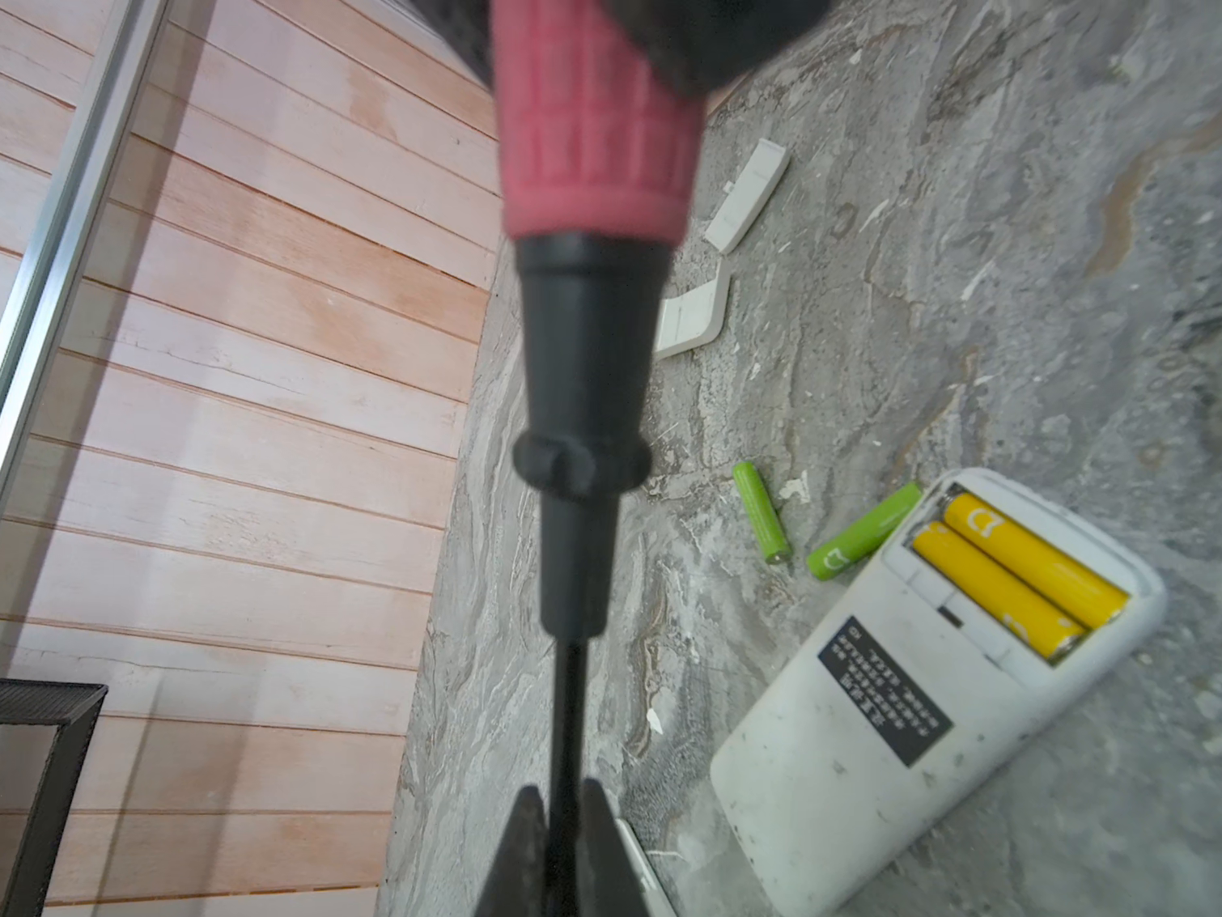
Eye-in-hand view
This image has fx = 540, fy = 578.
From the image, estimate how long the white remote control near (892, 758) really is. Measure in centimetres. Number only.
13
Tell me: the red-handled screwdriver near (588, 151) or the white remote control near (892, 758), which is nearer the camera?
red-handled screwdriver
